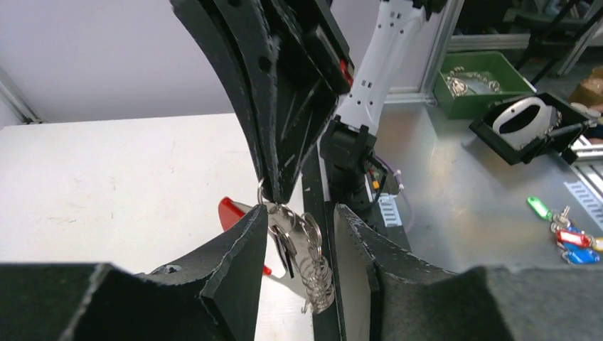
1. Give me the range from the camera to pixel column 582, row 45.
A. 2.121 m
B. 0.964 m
A
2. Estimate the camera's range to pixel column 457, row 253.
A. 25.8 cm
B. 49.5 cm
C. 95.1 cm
B
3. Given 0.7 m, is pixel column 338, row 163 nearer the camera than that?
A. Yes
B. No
A
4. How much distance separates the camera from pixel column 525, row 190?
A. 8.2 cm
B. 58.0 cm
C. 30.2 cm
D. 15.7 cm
B
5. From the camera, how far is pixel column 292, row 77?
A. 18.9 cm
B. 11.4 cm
A
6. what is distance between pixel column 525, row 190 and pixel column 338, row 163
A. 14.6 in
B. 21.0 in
A
